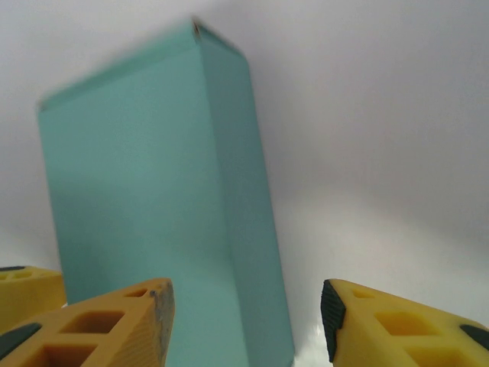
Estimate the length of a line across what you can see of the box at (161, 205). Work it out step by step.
Physical span ~ 11.3 cm
Opposite edges: (54, 223), (269, 189)
Span in the image = sqrt((269 - 54)**2 + (223 - 189)**2) = 218 px
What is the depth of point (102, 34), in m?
0.19
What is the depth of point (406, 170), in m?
0.12
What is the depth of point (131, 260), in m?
0.13
